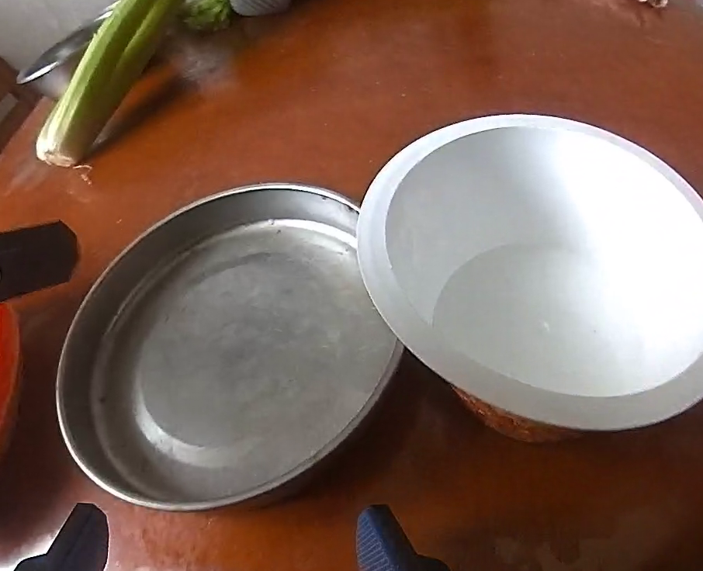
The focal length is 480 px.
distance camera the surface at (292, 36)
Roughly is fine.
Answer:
39 centimetres
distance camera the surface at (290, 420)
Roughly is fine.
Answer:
16 centimetres
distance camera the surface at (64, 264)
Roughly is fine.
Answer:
12 centimetres
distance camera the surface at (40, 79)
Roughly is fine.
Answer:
38 centimetres
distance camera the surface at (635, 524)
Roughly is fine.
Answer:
11 centimetres
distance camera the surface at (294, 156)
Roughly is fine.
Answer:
26 centimetres
